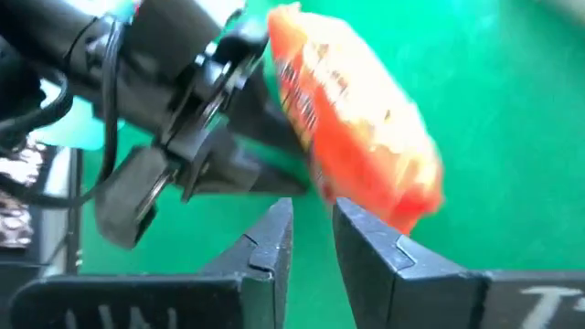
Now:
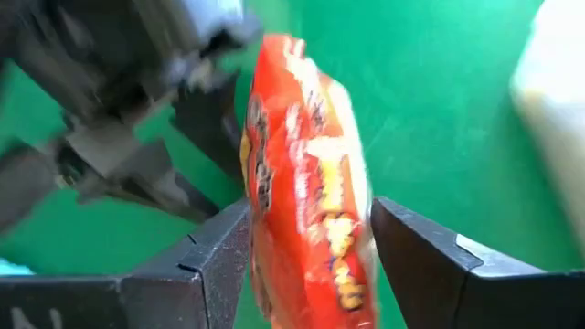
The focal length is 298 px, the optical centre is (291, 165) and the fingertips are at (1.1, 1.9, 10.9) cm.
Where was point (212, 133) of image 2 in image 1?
[260, 122]
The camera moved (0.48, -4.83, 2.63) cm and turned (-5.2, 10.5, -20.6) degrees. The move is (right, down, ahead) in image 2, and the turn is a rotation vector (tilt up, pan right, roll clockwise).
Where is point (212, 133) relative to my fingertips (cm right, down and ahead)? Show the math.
Same point in image 1: (260, 122)
Lens distortion: small
With the camera's turn undone = (260, 122) rotated by (5.2, -10.5, 20.6) degrees = (226, 74)
Shift in y = 74 − 133 = -59 px
Pixels from centre = 74 − 165 = -91 px
Depth = (focal length × move down − pixels from centre × move ahead) ÷ shift = (298 × (-4.83) − (-91) × 2.63) ÷ (-59) = (-1439.34 − (-239.33)) ÷ (-59) = -1200.01 ÷ (-59) = 20.3 cm
Right of the camera = (x − centre x) × depth ÷ focal length = (212 − 291) × 20.3 ÷ 298 = -5.4 cm
Down from the camera = (y − centre y) × depth ÷ focal length = (133 − 165) × 20.3 ÷ 298 = -2.2 cm
Offset = (right, down, depth) − fingertips = (-5.4, -2.2, 20.3) − (1.1, 1.9, 10.9) = (-6.5, -4.1, 9.4) cm
If I closed now, would that point be between the fingertips? no
